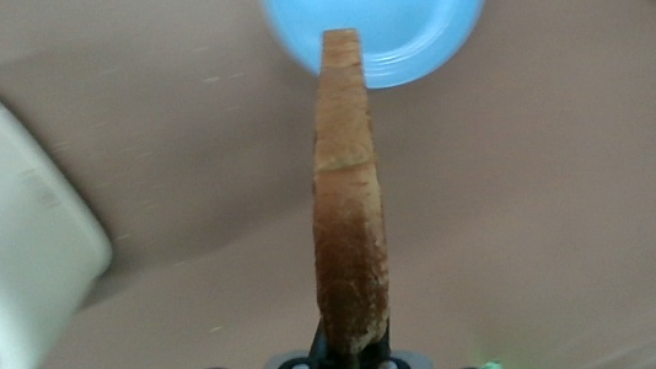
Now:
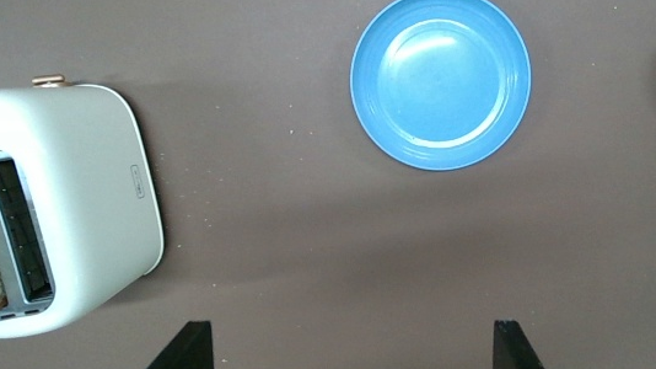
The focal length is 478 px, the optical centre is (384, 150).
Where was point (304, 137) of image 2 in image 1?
[228, 82]
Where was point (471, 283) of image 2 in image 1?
[450, 190]
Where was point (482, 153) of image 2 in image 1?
[440, 54]
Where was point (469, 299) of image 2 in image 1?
[452, 205]
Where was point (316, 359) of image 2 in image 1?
[310, 300]
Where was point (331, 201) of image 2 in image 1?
[281, 145]
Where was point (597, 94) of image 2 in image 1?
out of view
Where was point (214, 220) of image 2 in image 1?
[154, 199]
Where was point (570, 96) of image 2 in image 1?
out of view
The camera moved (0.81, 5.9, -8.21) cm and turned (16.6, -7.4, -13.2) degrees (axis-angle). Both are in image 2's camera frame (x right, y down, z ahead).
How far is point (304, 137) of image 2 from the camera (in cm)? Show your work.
Same point in image 1: (228, 82)
Lens distortion: small
With the camera's turn undone = (228, 82) rotated by (-16.6, 7.4, 13.2) degrees = (298, 195)
Parallax in y = 195 - 137 = 58 px
Pixels from centre = 195 - 150 = 45 px
Depth = (focal length × move down - pixels from centre × move ahead) / parallax = (478 × 5.9 - 45 × (-8.21)) / 58 = (2820.2 - (-369.45)) / 58 = 3189.65 / 58 = 55.0 cm
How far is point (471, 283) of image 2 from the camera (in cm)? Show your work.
Same point in image 1: (450, 190)
Lens distortion: small
With the camera's turn undone = (450, 190) rotated by (-16.6, 7.4, 13.2) degrees = (493, 363)
Parallax in y = 363 - 283 = 80 px
Pixels from centre = 363 - 150 = 213 px
Depth = (focal length × move down - pixels from centre × move ahead) / parallax = (478 × 5.9 - 213 × (-8.21)) / 80 = (2820.2 - (-1748.73)) / 80 = 4568.93 / 80 = 57.1 cm
